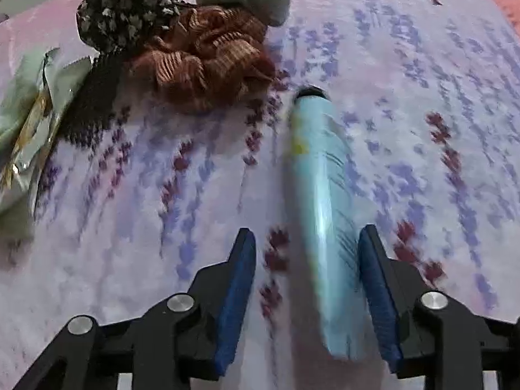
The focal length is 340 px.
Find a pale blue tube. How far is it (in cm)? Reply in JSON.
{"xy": [320, 151], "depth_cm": 12.7}
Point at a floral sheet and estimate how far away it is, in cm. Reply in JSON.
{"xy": [475, 177], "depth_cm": 14.2}
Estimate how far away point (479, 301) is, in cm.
10.8
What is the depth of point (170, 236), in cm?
13.6
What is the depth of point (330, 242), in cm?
10.3
